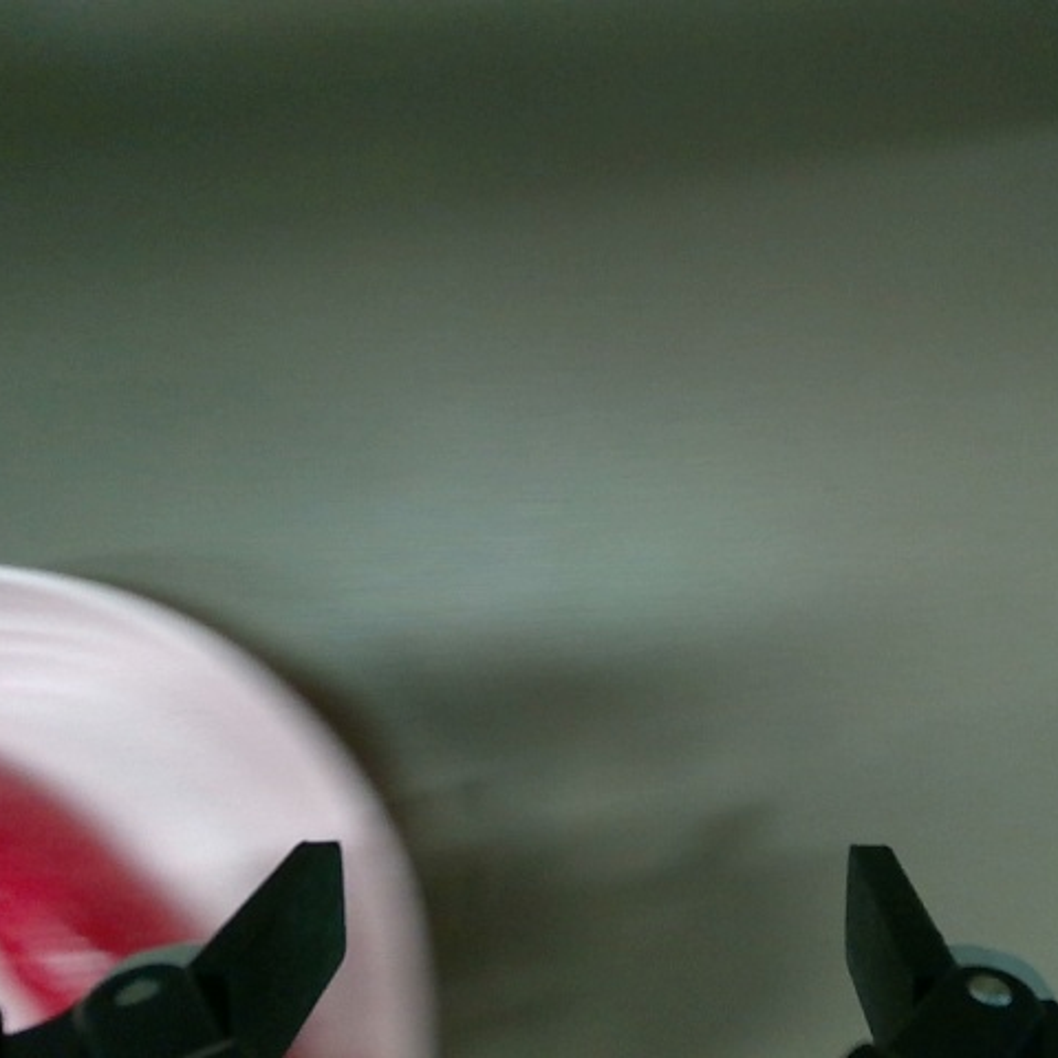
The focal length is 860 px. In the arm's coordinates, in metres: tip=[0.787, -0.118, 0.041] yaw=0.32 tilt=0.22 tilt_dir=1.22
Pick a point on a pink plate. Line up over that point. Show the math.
Pink plate: at (164, 739)
Spot straight below the gripper: (585, 804)
Offset right in the image ≈ -0.096 m
Offset up in the image ≈ 0.020 m
Image right, in the arm's axes = (cos(yaw), sin(yaw)) = (cos(0.32), sin(0.32)) = (0.949, 0.315)
Image up, in the arm's axes = (-sin(yaw), cos(yaw)) = (-0.315, 0.949)
Move = offset right · image right + offset up · image up = -0.096 · (0.949, 0.315) + 0.020 · (-0.315, 0.949) = (-0.097, -0.011) m
Goal = tip + move = (0.787, -0.118) + (-0.097, -0.011) = (0.690, -0.129) m
Distance to move = √((-0.097)² + (-0.011)²) = 0.098 m
Lined up before the move (within 0.02 m)? 0.098 ≥ 0.02, so no
